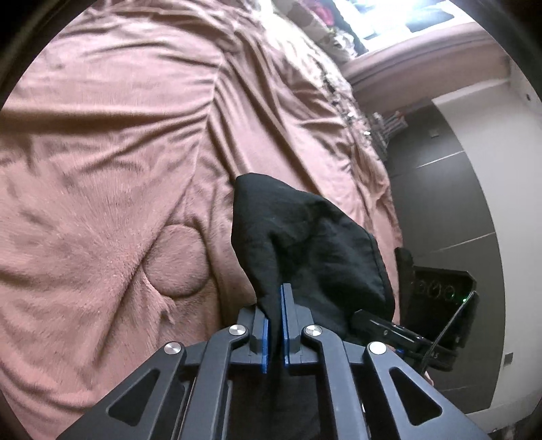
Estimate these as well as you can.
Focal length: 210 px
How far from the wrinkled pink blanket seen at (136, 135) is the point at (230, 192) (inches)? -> Around 3.8 in
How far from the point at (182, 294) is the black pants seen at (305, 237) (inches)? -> Around 3.7 in
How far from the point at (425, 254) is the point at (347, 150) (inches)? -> Around 49.7 in
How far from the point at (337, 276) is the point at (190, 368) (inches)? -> Around 4.5 in
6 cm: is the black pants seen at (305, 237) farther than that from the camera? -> Yes
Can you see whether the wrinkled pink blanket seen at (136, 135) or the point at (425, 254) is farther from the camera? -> The point at (425, 254)
